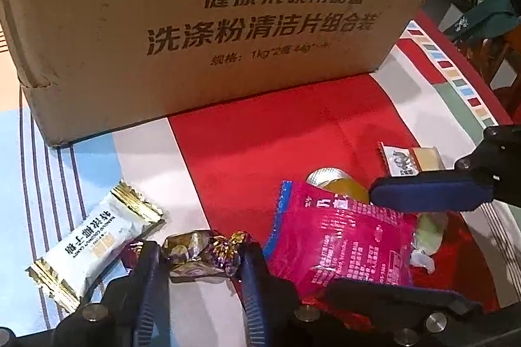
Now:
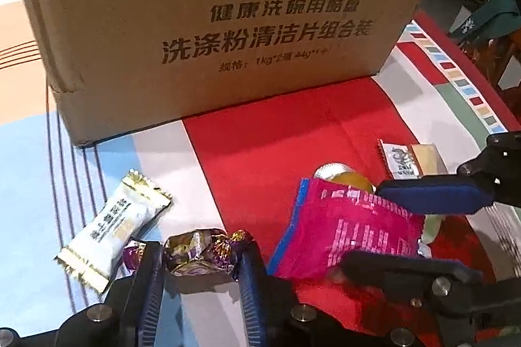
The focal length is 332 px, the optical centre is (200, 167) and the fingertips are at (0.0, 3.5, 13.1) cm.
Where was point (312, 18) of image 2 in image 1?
[315, 9]
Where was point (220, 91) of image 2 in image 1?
[211, 86]
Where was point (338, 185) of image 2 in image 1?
[327, 194]
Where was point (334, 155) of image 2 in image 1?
[332, 157]
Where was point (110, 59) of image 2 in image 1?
[86, 49]
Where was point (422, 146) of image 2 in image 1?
[423, 150]
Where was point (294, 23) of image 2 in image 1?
[296, 13]
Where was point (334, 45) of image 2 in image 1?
[336, 39]
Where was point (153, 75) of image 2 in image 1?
[136, 67]
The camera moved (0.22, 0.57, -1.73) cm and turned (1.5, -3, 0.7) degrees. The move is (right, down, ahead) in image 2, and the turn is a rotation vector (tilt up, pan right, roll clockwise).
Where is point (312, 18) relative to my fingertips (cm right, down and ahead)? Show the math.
Match in image 1: (315, 9)
Lens distortion: large, but it mostly cancels out here
With the camera's turn undone = (315, 9) rotated by (-1.5, 3, -0.7) degrees = (331, 15)
Disparity in x = 331 - 312 = 19 px
Pixels from centre = 331 - 200 = 131 px
Depth = (focal length * move right - pixels from centre * move ahead) / disparity = (332 * 0.22 - 131 * (-1.73)) / 19 = (73.04 - (-226.63)) / 19 = 299.67 / 19 = 15.8 cm
Right of the camera ~ 6.0 cm
Down from the camera ~ -8.0 cm
From the fingertips = (right, down, depth) - fingertips = (6.0, -8.0, 15.8) - (0.0, 3.5, 13.1) = (6.0, -11.5, 2.7) cm
Is that point where the fingertips would close? no
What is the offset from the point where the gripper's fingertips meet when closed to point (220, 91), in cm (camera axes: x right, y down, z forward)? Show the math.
Match in image 1: (211, 86)
Lens distortion: small
With the camera's turn undone = (211, 86) rotated by (-1.5, 3, -0.7) degrees = (227, 95)
Disparity in x = 227 - 220 = 7 px, too small to triangulate
Depth by eye ~ 18.0 cm
Right of the camera = (x - centre x) * depth / focal length = (220 - 200) * 18.0 / 332 = 1.1 cm
Down from the camera = (y - centre y) * depth / focal length = (91 - 167) * 18.0 / 332 = -4.1 cm
From the fingertips = (right, down, depth) - fingertips = (1.1, -4.1, 18.0) - (0.0, 3.5, 13.1) = (1.1, -7.6, 4.9) cm
Is that point where the fingertips would close? no
